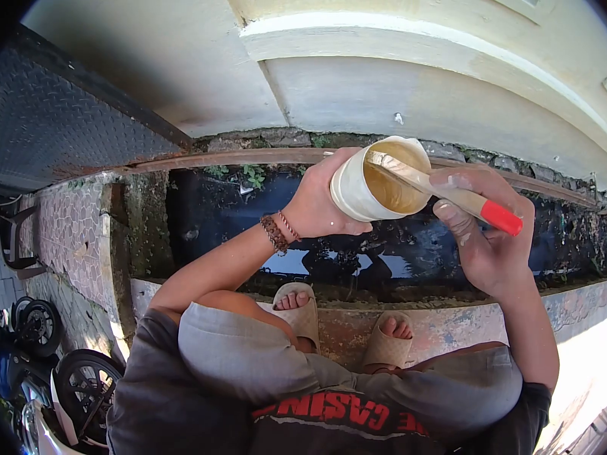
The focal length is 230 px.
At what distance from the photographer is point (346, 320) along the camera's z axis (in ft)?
1.795

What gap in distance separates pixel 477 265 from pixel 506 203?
49 mm

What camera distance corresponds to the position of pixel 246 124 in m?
0.648

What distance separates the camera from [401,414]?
7.95 inches

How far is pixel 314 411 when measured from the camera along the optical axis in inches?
7.00

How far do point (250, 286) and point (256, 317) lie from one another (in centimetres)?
58.6

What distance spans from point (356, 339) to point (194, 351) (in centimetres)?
46.6

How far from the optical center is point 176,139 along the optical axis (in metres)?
0.426

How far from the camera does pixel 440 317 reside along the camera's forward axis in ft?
1.670

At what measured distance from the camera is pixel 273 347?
0.213 metres

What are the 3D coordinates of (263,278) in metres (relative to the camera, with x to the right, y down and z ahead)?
(-0.143, 0.182, 0.820)

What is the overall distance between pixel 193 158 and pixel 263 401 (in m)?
0.611

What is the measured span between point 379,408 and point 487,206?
243 millimetres

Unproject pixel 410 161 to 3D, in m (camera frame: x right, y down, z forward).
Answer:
(0.120, -0.075, 0.238)

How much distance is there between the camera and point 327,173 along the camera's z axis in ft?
0.883

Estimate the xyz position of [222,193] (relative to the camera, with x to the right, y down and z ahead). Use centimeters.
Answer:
(-34.9, -14.5, 96.0)

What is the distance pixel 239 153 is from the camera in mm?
561
